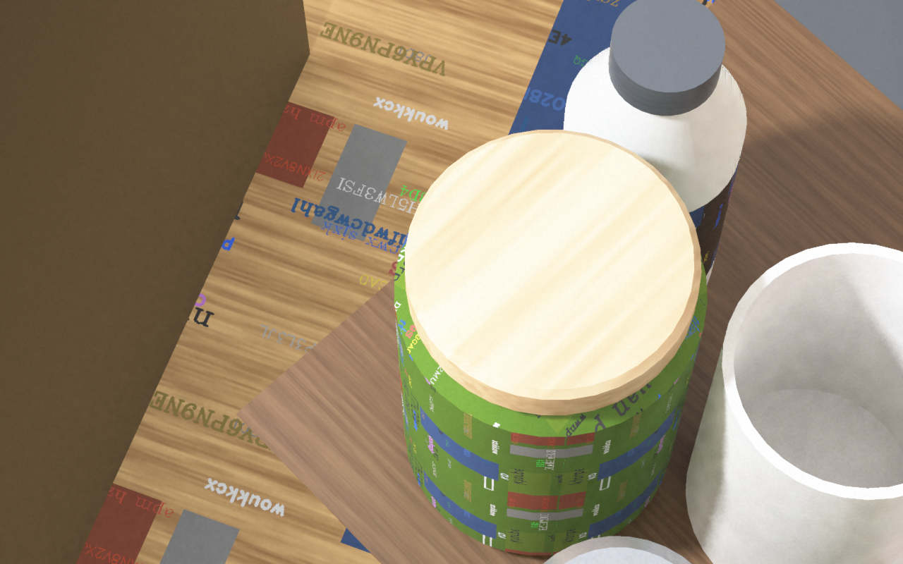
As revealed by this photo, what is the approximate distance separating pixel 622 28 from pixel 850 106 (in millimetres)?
167

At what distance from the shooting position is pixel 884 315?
0.620m

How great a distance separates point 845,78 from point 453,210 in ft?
0.702

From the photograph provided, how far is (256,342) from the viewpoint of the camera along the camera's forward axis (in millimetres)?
1579

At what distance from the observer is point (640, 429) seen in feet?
1.903

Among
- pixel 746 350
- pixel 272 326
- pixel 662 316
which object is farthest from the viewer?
pixel 272 326

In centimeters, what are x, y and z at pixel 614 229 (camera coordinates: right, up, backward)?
(4.1, 1.3, -56.5)

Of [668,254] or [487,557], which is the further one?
[487,557]

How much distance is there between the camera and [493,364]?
1.804ft

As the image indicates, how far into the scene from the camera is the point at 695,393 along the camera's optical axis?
0.686m

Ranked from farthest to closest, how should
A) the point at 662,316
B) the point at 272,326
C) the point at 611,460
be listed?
the point at 272,326, the point at 611,460, the point at 662,316

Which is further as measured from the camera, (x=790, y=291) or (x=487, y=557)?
(x=487, y=557)

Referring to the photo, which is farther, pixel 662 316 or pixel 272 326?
pixel 272 326

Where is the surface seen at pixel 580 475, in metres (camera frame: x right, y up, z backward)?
(0.035, -0.052, -0.594)

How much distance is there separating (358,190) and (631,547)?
111.2 centimetres

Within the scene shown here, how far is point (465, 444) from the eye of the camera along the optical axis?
1.930 ft

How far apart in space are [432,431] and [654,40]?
0.121 m

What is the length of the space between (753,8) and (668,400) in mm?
209

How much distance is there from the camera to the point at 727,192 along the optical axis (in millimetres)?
633

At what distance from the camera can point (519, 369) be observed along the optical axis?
54.9cm

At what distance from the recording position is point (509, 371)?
0.549 meters

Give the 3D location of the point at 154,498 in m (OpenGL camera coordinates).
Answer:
(-0.206, -0.150, -1.533)
